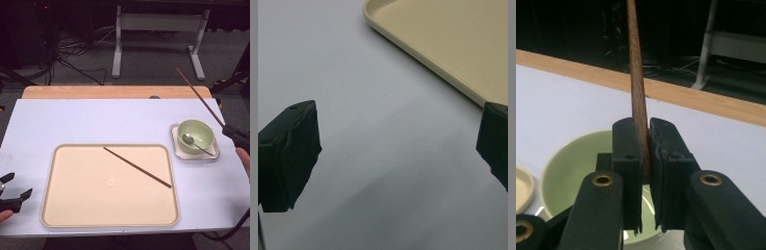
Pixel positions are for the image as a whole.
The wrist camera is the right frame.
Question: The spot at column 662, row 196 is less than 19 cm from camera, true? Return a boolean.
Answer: true

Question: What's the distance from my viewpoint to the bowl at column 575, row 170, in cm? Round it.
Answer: 24 cm

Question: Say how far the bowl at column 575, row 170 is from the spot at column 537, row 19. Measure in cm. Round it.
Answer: 150 cm

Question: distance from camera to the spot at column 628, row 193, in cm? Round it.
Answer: 8 cm

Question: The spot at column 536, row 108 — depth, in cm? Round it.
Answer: 40 cm

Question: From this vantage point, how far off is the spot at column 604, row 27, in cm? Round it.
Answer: 166 cm

